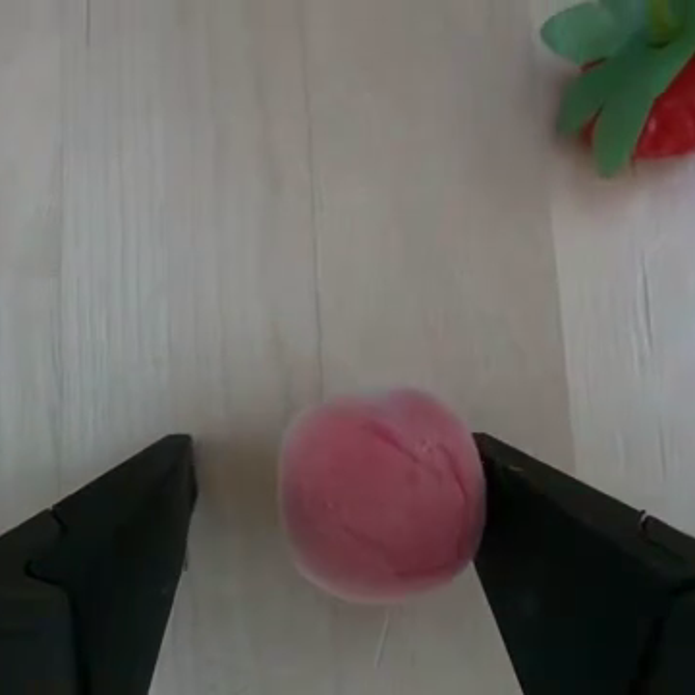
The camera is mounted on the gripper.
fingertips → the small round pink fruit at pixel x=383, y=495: 23 millimeters
